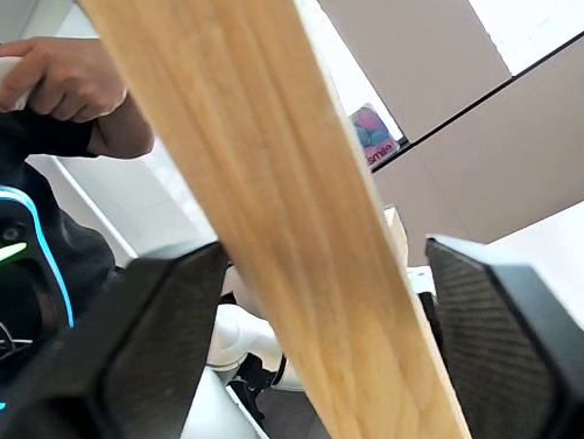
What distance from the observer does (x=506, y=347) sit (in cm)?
6.1

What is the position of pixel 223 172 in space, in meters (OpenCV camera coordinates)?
(-0.016, -0.011, 0.088)

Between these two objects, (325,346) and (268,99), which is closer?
(268,99)

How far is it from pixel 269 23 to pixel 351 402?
10.2 cm

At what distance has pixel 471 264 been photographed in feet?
0.246

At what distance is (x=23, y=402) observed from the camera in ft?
0.169

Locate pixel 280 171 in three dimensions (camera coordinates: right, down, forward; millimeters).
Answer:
(-3, -11, 84)

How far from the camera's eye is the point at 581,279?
518 millimetres

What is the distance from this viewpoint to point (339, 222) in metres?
0.085

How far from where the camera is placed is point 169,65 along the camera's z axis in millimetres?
82

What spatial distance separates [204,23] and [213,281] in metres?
0.059

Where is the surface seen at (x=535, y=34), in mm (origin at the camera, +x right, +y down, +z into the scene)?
(1055, -801, 1490)

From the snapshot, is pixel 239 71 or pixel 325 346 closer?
pixel 239 71

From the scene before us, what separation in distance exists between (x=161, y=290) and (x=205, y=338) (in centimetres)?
2.3

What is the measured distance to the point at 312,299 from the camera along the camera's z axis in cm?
9.5

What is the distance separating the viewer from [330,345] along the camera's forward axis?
0.099m

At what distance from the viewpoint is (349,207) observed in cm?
8.4

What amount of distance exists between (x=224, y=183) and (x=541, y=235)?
31.96 inches

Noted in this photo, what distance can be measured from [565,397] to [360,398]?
0.065 m

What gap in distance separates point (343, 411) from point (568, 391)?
2.87 inches
